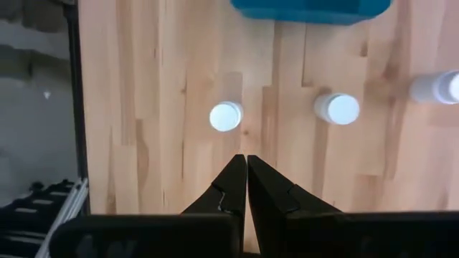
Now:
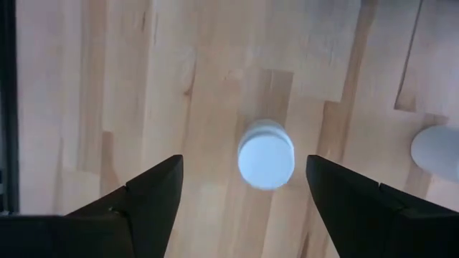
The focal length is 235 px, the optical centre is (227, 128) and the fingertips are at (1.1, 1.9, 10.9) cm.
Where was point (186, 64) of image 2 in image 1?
[181, 74]
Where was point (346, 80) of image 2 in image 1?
[272, 73]
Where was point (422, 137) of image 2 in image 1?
[318, 100]
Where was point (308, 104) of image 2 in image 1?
[253, 89]
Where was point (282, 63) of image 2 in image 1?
[235, 68]
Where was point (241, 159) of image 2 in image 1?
[212, 118]
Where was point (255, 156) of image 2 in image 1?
[218, 116]
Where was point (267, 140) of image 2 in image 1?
[223, 107]
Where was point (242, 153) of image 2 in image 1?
[212, 115]
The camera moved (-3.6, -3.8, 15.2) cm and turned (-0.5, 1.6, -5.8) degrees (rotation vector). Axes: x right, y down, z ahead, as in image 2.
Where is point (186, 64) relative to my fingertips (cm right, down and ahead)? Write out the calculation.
Match in image 1: (181, 74)
Lens distortion: small
Corrected for the turn = (181, 74) rotated by (0.5, -1.6, 5.8) degrees = (180, 67)
Disparity in x = 180 - 186 = -6 px, too small to triangulate
Estimated depth ~ 21.5 cm
Right of the camera = (x - centre x) * depth / focal length = (186 - 227) * 21.5 / 235 = -3.8 cm
Down from the camera = (y - centre y) * depth / focal length = (64 - 128) * 21.5 / 235 = -5.9 cm
From the fingertips = (right, down, depth) - fingertips = (-3.8, -5.9, 21.5) - (1.1, 1.9, 10.9) = (-4.9, -7.8, 10.6) cm
Would the fingertips close on that exact spot? no
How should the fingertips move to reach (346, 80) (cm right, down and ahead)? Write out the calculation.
Match in image 1: (272, 73)
Lens distortion: small
Corrected for the turn = (272, 73) rotated by (0.5, -1.6, 5.8) degrees = (271, 76)
Disparity in x = 271 - 346 = -75 px
Pixels from centre = 271 - 227 = 44 px
Depth = (focal length * move right - pixels from centre * move ahead) / disparity = (235 * (-3.6) - 44 * 15.2) / (-75) = (-846 - 668.8) / (-75) = -1514.8 / (-75) = 20.2 cm
Right of the camera = (x - centre x) * depth / focal length = (346 - 227) * 20.2 / 235 = 10.2 cm
Down from the camera = (y - centre y) * depth / focal length = (80 - 128) * 20.2 / 235 = -4.1 cm
From the fingertips = (right, down, depth) - fingertips = (10.2, -4.1, 20.2) - (1.1, 1.9, 10.9) = (9.1, -6.0, 9.3) cm
Would the fingertips close on that exact spot? no
